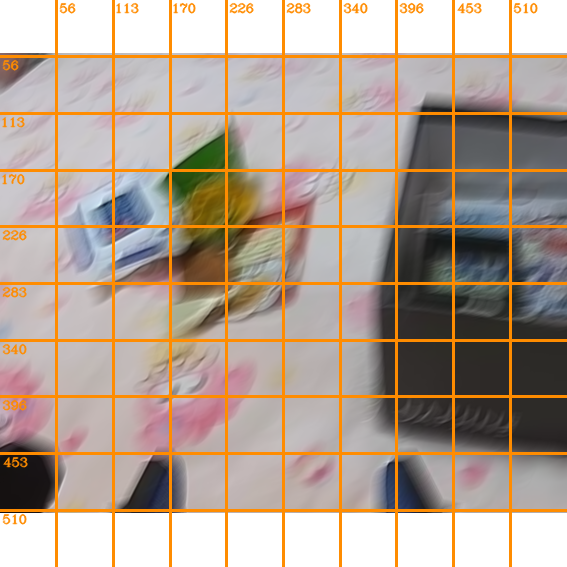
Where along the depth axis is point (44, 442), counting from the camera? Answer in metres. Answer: 0.327 m.
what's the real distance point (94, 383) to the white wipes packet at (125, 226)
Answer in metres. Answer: 0.167 m.
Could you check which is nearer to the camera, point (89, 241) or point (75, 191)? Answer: Point (89, 241).
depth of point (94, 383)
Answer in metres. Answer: 0.358 m.
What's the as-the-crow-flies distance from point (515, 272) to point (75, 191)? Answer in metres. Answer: 0.487 m.
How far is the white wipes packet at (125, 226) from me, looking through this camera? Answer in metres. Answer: 0.461 m.
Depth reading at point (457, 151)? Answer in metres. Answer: 0.404 m.
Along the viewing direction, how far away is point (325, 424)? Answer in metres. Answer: 0.304 m.
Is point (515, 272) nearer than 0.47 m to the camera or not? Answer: Yes.
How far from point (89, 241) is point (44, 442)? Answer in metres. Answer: 0.211 m.
